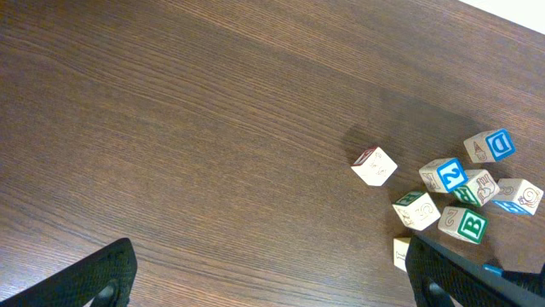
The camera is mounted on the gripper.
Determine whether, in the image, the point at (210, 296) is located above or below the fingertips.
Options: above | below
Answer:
below
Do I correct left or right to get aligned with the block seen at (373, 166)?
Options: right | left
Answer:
right
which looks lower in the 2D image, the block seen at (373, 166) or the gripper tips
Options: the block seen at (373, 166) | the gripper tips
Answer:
the gripper tips
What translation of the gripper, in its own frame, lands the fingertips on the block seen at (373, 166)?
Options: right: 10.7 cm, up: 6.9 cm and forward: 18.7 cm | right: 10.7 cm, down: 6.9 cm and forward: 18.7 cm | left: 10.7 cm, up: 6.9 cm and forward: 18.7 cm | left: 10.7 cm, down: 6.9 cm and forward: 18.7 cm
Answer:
right: 10.7 cm, down: 6.9 cm and forward: 18.7 cm
